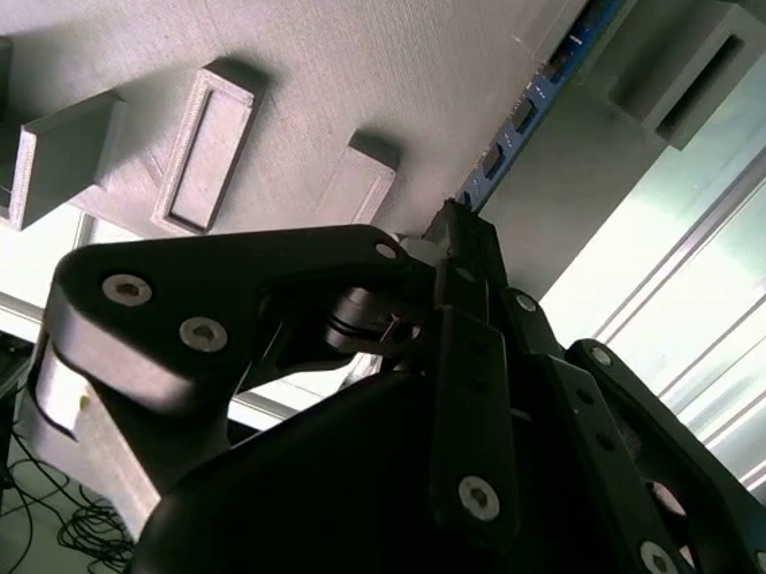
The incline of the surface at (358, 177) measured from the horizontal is 11°.
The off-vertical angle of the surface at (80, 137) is 2°.
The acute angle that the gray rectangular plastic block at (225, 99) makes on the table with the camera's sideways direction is 63°.
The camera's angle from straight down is 33°.
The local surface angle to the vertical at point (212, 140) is 87°.
